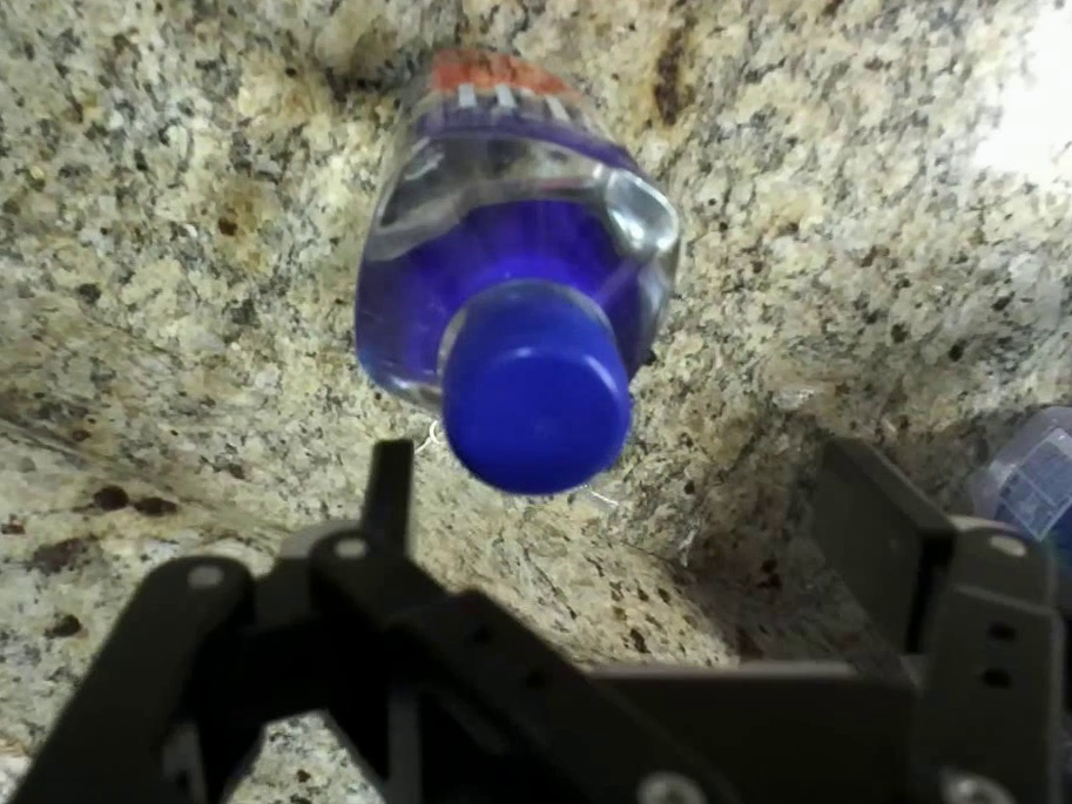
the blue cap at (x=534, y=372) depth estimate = 13.0cm.
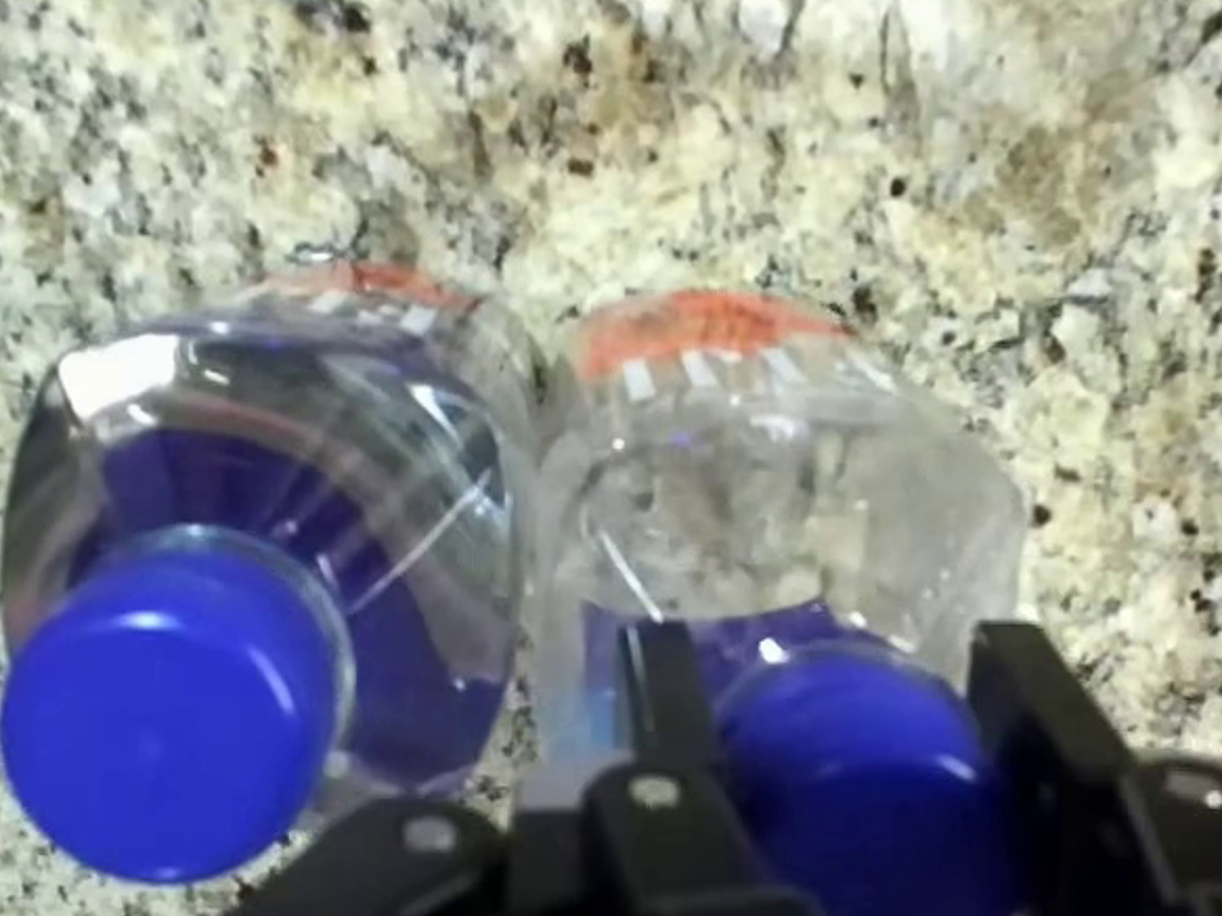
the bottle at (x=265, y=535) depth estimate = 16.2cm.
